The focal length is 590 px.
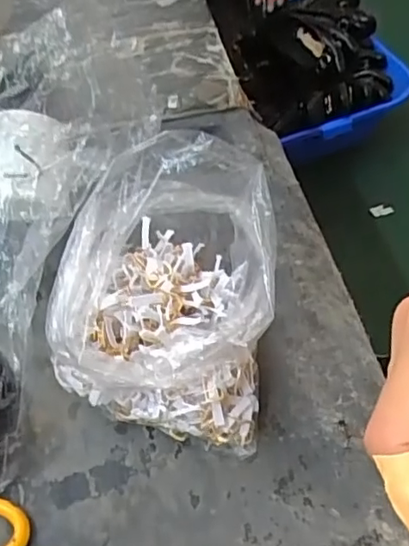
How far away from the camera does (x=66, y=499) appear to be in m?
0.336

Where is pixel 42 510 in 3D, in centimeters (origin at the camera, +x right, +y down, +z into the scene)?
(-9.6, 14.0, 33.3)

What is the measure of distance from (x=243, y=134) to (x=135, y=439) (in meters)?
0.276

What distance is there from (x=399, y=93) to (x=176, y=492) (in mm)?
1294

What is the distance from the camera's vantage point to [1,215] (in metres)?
0.339

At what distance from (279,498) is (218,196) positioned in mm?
188

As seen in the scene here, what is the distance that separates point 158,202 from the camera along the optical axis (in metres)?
0.388

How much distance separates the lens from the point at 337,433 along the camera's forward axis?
353 millimetres

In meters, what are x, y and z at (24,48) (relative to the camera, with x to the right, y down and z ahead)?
(-0.115, -0.141, 0.397)

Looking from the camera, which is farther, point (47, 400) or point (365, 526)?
point (47, 400)

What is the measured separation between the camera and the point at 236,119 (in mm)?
521

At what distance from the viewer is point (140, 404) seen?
0.340 meters

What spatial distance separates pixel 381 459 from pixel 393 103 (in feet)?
4.498

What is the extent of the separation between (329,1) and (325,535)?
54.38 inches

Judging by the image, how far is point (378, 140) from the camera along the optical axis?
5.092ft

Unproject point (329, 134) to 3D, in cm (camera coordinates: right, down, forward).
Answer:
(28.1, -30.5, 139.9)

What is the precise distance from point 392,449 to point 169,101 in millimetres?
433

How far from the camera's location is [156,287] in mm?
353

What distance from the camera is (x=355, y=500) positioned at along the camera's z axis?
1.072 ft

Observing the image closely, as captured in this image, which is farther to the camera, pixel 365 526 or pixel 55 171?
pixel 55 171
